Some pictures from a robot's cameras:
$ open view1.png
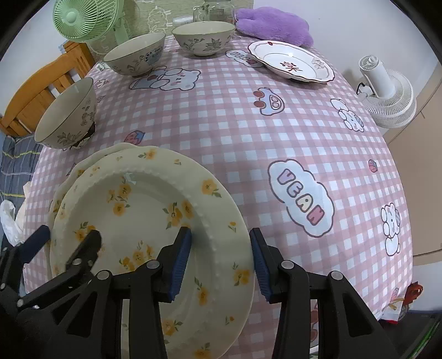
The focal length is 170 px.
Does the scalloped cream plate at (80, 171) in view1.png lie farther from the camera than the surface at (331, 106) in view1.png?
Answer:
No.
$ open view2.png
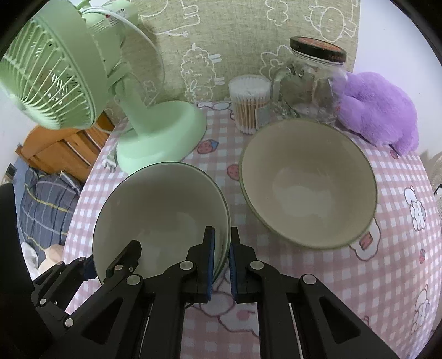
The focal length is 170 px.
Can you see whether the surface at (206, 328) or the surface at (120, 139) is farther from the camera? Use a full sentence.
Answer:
As for the surface at (206, 328) and the surface at (120, 139), the farther away is the surface at (120, 139).
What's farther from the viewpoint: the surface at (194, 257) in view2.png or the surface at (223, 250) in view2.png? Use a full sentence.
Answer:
Of the two, the surface at (194, 257) in view2.png and the surface at (223, 250) in view2.png, the farther is the surface at (223, 250) in view2.png.
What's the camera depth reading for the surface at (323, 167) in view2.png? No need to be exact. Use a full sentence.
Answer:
The distance from the camera to the surface at (323, 167) in view2.png comes out to 15 centimeters.
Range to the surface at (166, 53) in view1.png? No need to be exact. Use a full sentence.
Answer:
From the lens, the surface at (166, 53) in view1.png is about 29 centimeters away.
